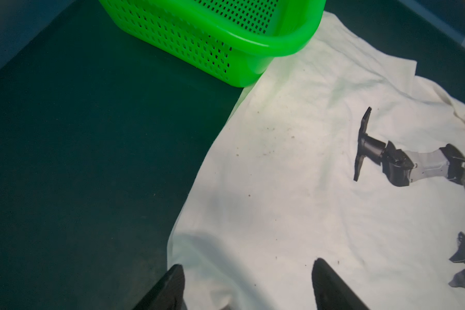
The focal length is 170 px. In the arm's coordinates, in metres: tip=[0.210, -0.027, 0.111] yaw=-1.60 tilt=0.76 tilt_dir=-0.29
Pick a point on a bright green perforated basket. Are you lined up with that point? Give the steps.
Bright green perforated basket: pixel (226, 36)
Going straight down, the gripper lands at: (221, 237)
Gap right in the image ≈ -0.012 m (as if seen from straight overhead; perspective puts the point's pixel right of the landing spot)
Gap up in the image ≈ 0.154 m
Image right, in the arm's axes = (cos(yaw), sin(yaw)) = (cos(-1.60), sin(-1.60)) = (-0.029, -1.000)
Image up, in the arm's axes = (-sin(yaw), cos(yaw)) = (1.000, -0.029)
Move = gap right × image right + gap up × image up = -0.012 × (-0.029, -1.000) + 0.154 × (1.000, -0.029) = (0.154, 0.008) m
New position = tip + move = (0.210, -0.027) + (0.154, 0.008) = (0.364, -0.019) m
Distance to move = √(0.154² + 0.008²) = 0.154 m
Lined up (within 0.02 m)? 0.154 ≥ 0.02, so no
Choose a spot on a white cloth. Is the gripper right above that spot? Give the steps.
White cloth: pixel (278, 208)
Going straight down, the gripper lands at: (221, 237)
Gap right in the image ≈ 0.068 m
Gap up in the image ≈ 0.029 m
Image right, in the arm's axes = (cos(yaw), sin(yaw)) = (cos(-1.60), sin(-1.60)) = (-0.029, -1.000)
Image up, in the arm's axes = (-sin(yaw), cos(yaw)) = (1.000, -0.029)
Move = gap right × image right + gap up × image up = 0.068 × (-0.029, -1.000) + 0.029 × (1.000, -0.029) = (0.027, -0.069) m
New position = tip + move = (0.210, -0.027) + (0.027, -0.069) = (0.237, -0.096) m
Distance to move = √(0.027² + (-0.069)²) = 0.074 m
Lined up (within 0.02 m)? 0.074 ≥ 0.02, so no
